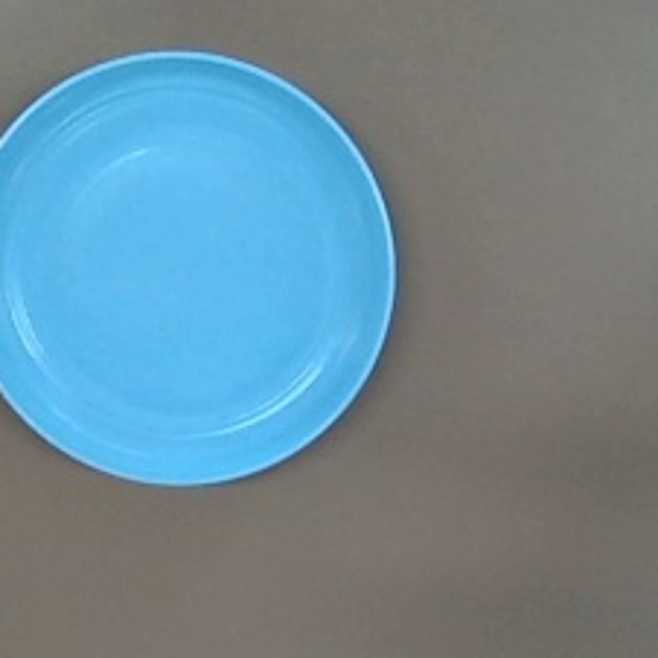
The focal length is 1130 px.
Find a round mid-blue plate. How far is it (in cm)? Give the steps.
Location: (176, 246)
Opposite edges: (179, 53), (179, 484)
Span in pixels = 484 - 53 = 431 px
True span ≈ 20.1 cm
Distance from the camera = focal length · true span / span in pixels = 1130 · 20.1 / 431 = 52.7 cm
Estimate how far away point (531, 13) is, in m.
0.51
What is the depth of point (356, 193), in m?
0.52
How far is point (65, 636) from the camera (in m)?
0.59
